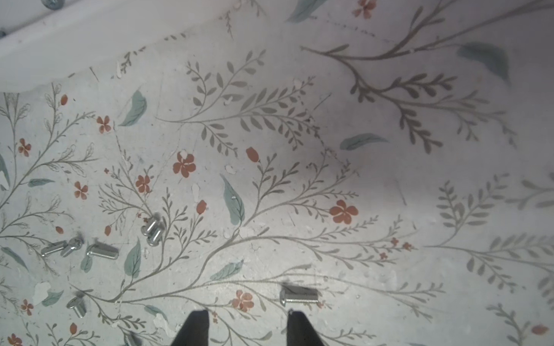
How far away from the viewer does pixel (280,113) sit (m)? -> 0.16 m
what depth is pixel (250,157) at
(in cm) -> 16 cm
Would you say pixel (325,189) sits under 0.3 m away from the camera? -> yes
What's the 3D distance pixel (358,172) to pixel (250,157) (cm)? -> 6 cm
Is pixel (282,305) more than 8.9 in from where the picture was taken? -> no
